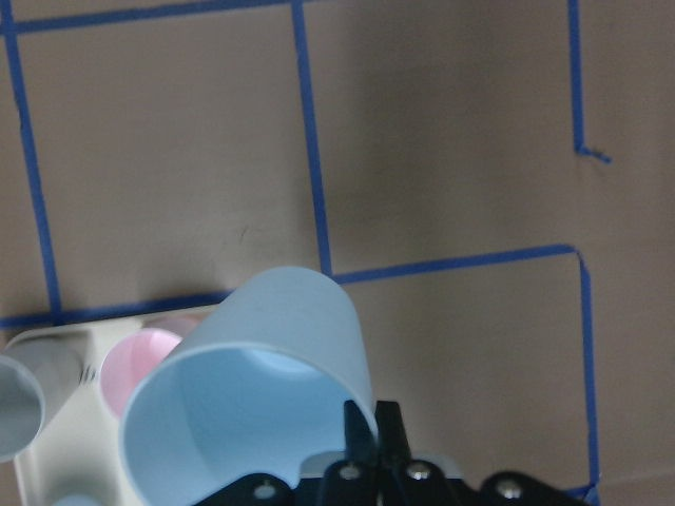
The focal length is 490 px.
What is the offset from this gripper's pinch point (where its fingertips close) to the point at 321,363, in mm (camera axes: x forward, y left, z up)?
(-27, 18, 28)

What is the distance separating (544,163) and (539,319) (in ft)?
0.48

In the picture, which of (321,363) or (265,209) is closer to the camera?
(321,363)

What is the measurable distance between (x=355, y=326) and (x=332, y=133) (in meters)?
0.28

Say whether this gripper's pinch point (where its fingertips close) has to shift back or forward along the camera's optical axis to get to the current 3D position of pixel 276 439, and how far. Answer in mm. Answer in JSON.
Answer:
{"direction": "forward", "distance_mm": 26}

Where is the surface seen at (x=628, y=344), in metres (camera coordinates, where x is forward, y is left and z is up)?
(0.471, -0.278, -0.086)

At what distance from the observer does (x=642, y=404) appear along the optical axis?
479 millimetres

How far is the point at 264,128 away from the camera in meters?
0.43

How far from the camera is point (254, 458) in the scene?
0.585 feet

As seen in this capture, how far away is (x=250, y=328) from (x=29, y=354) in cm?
32.8

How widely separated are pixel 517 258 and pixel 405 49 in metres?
0.21

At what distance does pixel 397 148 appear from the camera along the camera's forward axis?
0.44 metres

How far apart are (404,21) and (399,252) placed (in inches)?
7.91

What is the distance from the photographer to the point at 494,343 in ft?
1.52

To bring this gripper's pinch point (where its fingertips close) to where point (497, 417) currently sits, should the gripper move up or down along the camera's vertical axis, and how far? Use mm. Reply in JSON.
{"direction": "down", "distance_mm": 99}

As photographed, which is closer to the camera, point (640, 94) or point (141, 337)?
point (141, 337)

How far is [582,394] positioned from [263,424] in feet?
1.29

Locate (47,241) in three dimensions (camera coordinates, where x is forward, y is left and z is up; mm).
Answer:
(424, 254, 12)

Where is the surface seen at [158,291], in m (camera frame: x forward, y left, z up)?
(0.436, 0.161, -0.032)

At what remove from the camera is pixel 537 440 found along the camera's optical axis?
475 mm

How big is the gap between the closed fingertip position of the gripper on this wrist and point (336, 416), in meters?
0.03

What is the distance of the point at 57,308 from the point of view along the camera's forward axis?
43.0cm

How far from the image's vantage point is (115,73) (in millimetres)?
412

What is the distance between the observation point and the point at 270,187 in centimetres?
43.3

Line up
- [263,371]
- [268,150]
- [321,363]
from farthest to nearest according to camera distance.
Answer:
[268,150], [263,371], [321,363]

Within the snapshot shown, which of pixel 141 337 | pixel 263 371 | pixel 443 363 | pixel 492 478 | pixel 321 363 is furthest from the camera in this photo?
pixel 443 363

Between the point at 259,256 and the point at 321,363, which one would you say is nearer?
the point at 321,363
